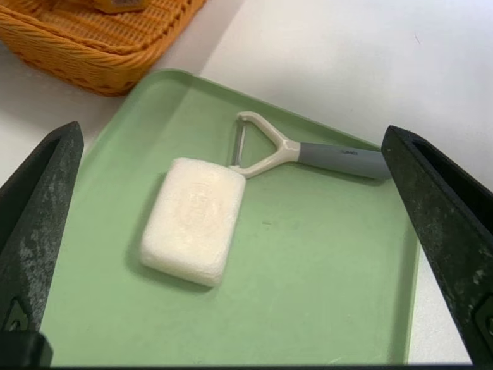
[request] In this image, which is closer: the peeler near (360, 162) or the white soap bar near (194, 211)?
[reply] white soap bar
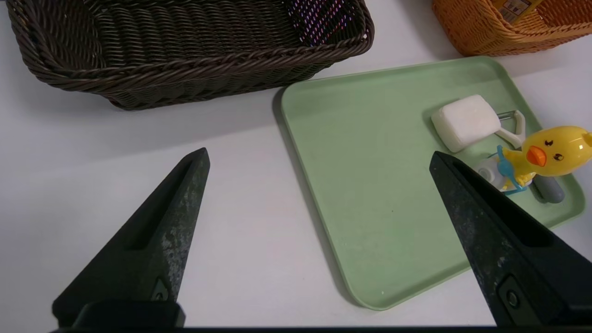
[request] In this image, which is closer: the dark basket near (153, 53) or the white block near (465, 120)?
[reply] dark basket
